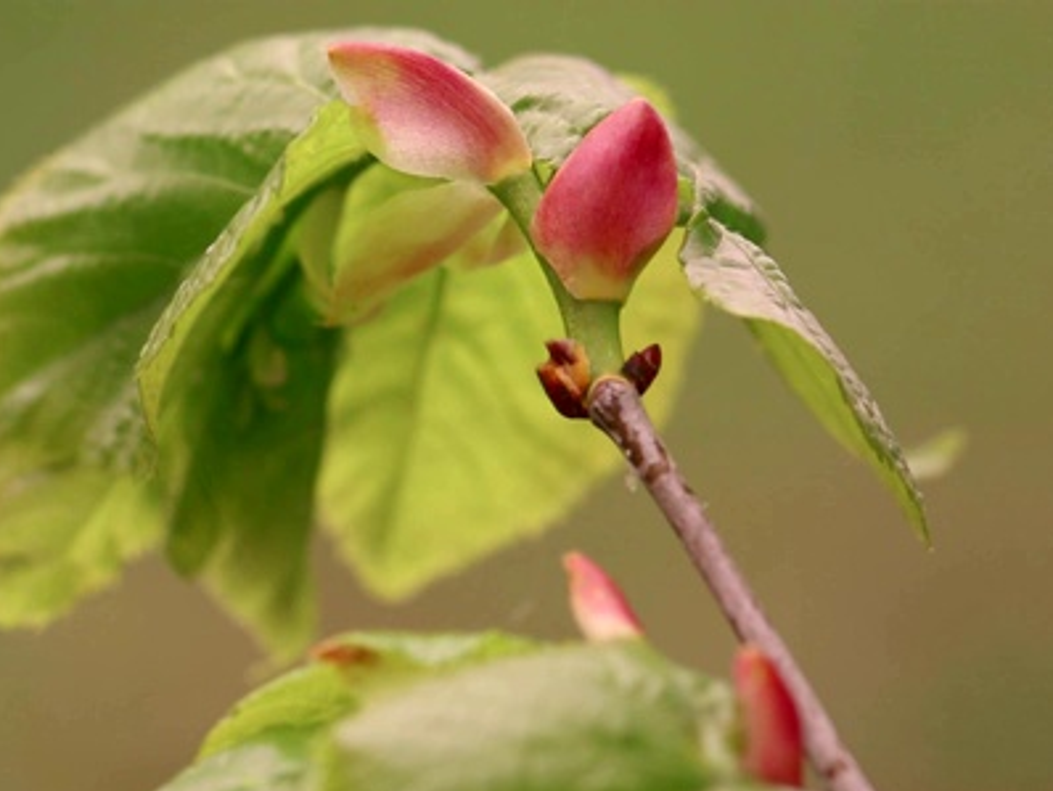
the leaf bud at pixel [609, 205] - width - 0.6 cm
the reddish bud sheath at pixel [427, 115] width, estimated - 0.6 cm
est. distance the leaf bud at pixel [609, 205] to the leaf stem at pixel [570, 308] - 0.7 cm
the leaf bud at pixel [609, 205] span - 1.0 cm
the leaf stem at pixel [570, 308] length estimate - 1.1 cm
